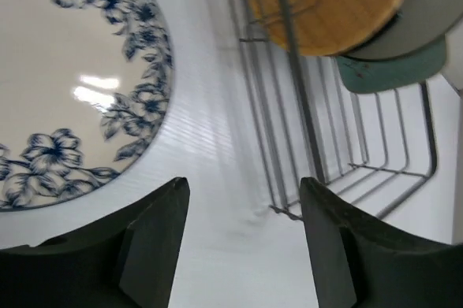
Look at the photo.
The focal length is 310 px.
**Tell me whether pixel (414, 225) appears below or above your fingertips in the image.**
below

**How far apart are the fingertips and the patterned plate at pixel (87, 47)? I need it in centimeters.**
18.1 centimeters

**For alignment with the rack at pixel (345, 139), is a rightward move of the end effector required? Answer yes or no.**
yes

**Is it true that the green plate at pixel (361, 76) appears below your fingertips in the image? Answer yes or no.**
no

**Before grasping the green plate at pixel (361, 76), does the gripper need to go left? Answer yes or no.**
no

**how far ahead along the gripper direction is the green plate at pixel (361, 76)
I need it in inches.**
9.4 inches

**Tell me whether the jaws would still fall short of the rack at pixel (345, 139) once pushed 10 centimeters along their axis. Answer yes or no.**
yes

